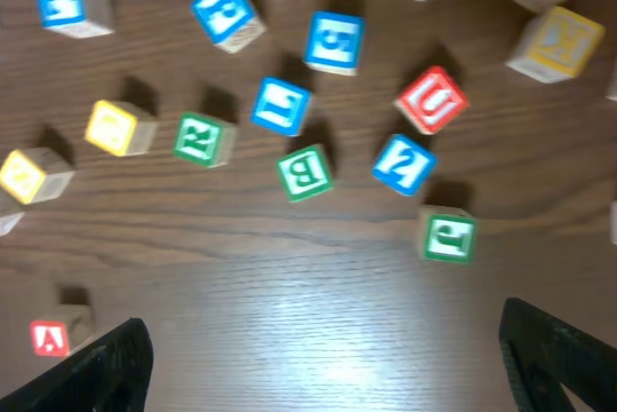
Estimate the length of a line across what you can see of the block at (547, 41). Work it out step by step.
Actual size ≈ 3.8 cm
Opposite edges: (526, 30), (585, 62)
Size in the image = sqrt((585 - 526)^2 + (62 - 30)^2) = 67 px
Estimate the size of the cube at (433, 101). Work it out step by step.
Actual size ≈ 3.2 cm
Opposite edges: (411, 121), (453, 83)
Size in the image = sqrt((453 - 411)^2 + (121 - 83)^2) = 57 px
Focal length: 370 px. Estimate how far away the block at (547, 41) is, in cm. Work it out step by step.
Depth = focal length * actual size / size in the image = 370 * 3.8 / 67 = 21.0 cm
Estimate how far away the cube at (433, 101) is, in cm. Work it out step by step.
Depth = focal length * actual size / size in the image = 370 * 3.2 / 57 = 20.8 cm
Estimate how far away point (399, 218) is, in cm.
27.0
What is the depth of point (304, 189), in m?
0.243
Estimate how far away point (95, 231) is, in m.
0.303
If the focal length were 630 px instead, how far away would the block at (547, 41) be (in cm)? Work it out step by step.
Depth = focal length * actual size / size in the image = 630 * 3.8 / 67 = 35.7 cm
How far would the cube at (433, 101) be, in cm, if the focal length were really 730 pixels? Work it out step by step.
Depth = focal length * actual size / size in the image = 730 * 3.2 / 57 = 41.0 cm
